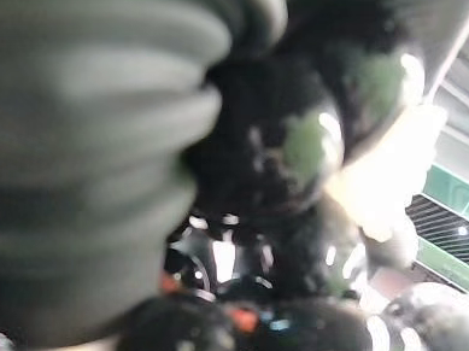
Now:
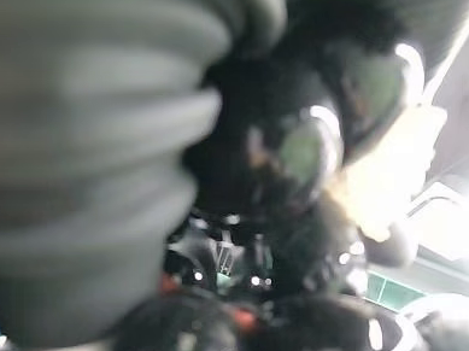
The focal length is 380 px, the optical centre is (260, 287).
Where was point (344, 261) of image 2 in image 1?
moved
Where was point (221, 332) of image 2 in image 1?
on the gripper
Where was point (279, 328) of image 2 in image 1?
on the gripper
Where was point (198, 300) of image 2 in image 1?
on the gripper
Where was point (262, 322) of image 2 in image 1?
on the gripper
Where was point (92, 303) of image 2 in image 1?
on the gripper
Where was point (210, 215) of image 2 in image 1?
on the gripper
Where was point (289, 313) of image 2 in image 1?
on the gripper
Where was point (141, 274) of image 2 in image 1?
on the gripper
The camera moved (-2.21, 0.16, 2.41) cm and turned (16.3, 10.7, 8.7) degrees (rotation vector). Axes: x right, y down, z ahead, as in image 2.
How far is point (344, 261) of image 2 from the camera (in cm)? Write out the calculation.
Match in image 1: it moved, so can't triangulate
Estimated depth: about 8.5 cm
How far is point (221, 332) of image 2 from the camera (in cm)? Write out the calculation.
Match in image 1: it moves with the camera, so can't triangulate
Estimated depth: about 6.7 cm
